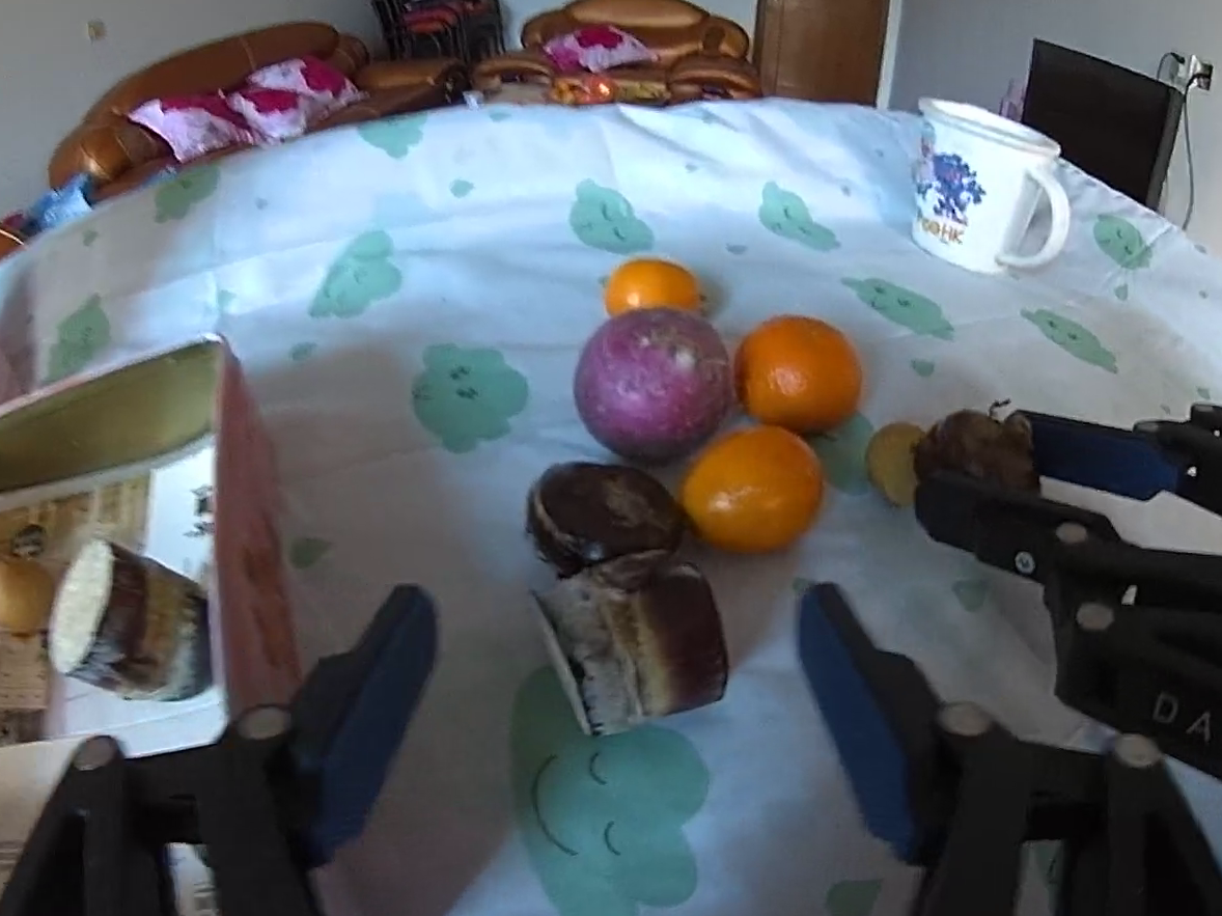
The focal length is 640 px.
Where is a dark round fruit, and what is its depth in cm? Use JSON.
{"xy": [602, 507], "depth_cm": 15.9}
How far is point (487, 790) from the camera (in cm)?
12.6
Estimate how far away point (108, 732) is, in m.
0.118
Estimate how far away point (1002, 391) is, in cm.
24.8
